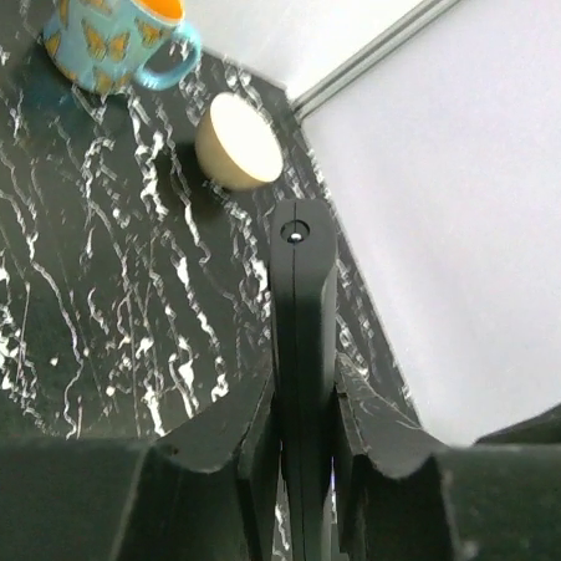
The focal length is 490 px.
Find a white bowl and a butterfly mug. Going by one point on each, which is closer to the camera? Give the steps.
White bowl: at (250, 167), depth ≈ 59.4 cm
Butterfly mug: at (101, 41), depth ≈ 44.0 cm
Compare the depths: 44.0 < 59.4
Closer: butterfly mug
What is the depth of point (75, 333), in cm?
38.0
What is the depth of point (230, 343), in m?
0.513
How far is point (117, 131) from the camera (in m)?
0.501
